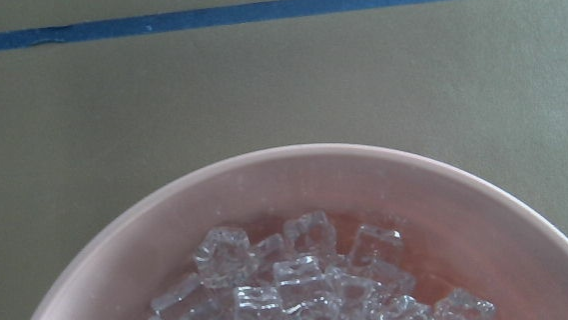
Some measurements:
the ice located at (225, 259) grasp width - 2.3 cm
camera depth of the ice located at (225, 259) - 19.2 cm
